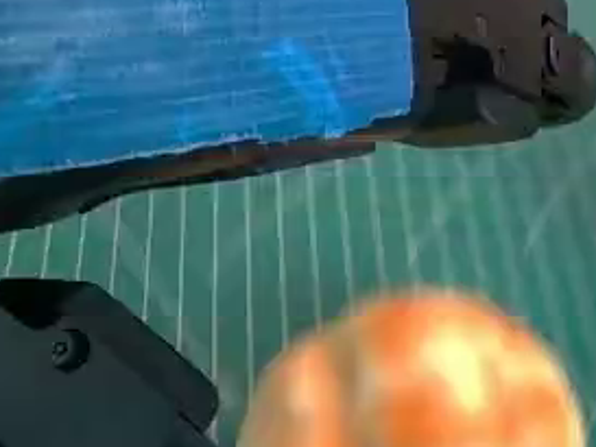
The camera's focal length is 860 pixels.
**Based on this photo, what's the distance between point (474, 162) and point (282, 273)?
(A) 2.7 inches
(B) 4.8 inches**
(A)

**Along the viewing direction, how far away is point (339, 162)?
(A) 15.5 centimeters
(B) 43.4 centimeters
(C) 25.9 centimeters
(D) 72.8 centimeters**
(C)

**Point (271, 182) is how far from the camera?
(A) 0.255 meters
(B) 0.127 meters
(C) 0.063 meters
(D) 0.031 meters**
(A)

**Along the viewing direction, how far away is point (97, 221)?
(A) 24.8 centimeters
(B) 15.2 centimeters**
(A)

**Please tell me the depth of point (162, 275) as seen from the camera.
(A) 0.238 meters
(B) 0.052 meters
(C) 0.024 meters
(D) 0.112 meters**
(A)

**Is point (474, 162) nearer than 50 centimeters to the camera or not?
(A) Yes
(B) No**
(A)

